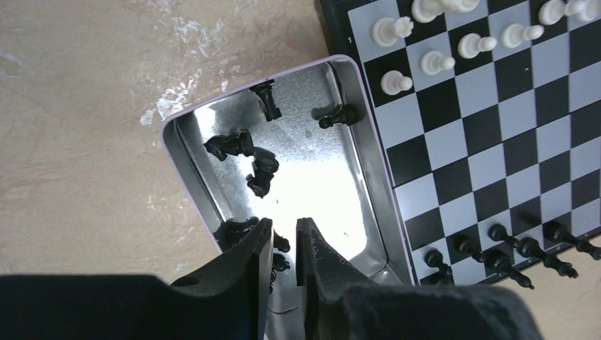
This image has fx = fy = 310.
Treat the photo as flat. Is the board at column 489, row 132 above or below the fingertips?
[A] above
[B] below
A
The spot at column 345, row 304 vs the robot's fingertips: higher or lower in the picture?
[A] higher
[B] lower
B
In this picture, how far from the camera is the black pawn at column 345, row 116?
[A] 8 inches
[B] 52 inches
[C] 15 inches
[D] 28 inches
A
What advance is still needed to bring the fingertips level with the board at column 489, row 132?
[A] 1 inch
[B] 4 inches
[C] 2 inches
B
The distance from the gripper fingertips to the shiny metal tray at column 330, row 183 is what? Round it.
4 inches.
